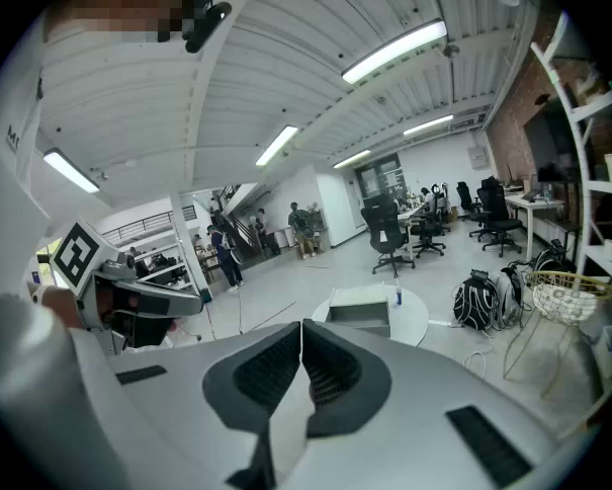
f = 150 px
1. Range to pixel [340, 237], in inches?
182.5 in
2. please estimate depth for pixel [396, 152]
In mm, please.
4085 mm
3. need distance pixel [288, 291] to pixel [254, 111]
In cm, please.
276.9 cm
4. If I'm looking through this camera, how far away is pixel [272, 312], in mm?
1930 mm
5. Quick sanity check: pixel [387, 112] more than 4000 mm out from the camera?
No
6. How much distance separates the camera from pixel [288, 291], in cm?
246.6 cm
